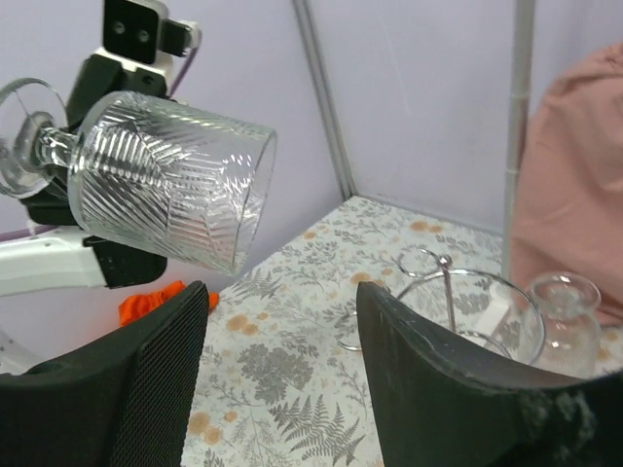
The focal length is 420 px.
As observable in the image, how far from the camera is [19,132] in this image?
0.176 m

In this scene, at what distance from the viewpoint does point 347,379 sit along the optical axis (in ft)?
2.201

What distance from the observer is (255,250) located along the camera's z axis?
1036mm

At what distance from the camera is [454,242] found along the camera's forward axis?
0.882 meters

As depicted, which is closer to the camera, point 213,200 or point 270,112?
point 213,200

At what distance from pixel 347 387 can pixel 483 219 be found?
0.466m

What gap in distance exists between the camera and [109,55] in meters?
0.301

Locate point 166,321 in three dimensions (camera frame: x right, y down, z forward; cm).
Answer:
(-3.5, 2.1, 9.9)

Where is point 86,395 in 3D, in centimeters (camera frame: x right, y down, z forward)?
(-3.2, 2.3, 5.8)

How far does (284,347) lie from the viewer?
29.87 inches

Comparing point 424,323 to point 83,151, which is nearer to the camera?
point 424,323

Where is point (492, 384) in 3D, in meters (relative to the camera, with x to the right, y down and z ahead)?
(0.024, 0.021, 0.058)

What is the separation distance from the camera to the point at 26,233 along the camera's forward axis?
39.1 centimetres

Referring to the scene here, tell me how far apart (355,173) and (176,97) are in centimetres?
50.3

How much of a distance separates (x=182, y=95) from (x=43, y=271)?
0.531 metres

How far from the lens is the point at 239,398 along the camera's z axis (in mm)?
690

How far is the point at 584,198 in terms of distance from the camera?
51.3 cm

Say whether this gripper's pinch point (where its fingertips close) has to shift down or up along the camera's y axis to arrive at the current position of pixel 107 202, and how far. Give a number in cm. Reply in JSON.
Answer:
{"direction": "up", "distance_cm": 3.2}

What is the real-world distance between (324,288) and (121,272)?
0.520 meters

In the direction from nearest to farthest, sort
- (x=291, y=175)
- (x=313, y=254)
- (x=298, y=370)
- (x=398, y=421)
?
(x=398, y=421)
(x=298, y=370)
(x=313, y=254)
(x=291, y=175)

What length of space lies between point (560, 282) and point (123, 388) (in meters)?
0.444

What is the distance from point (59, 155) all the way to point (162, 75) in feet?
0.488

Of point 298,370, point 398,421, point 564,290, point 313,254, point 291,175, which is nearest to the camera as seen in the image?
point 398,421

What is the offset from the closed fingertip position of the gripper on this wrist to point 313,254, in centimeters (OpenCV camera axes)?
(1.4, 2.8, 82.2)

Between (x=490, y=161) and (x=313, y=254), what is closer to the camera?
(x=490, y=161)

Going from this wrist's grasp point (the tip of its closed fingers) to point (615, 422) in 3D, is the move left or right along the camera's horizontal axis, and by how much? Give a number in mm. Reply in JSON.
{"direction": "right", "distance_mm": 38}

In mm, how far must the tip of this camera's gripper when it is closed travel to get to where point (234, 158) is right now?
54
